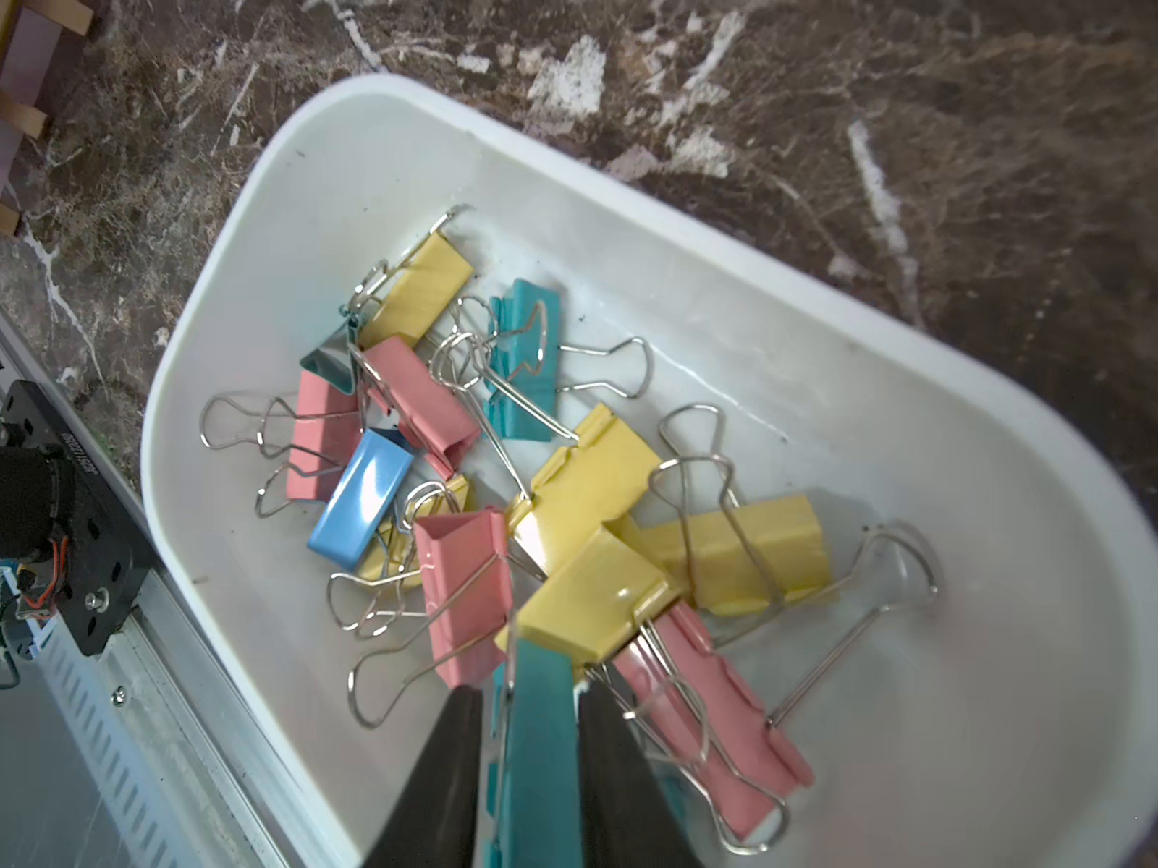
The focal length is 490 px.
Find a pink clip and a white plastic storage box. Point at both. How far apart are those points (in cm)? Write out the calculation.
Pink clip: pixel (461, 540), depth: about 14.3 cm
White plastic storage box: pixel (991, 733), depth: about 9.1 cm
Difference in the image plane: about 10.8 cm
Depth difference = 14.3 - 9.1 = 5.2 cm
Straight-line distance = sqrt(difference in the image plane^2 + depth difference^2) = sqrt(10.8^2 + 5.2^2) = 12.0 cm
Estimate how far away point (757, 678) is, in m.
0.140
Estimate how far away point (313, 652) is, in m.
0.160
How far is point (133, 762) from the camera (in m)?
0.257
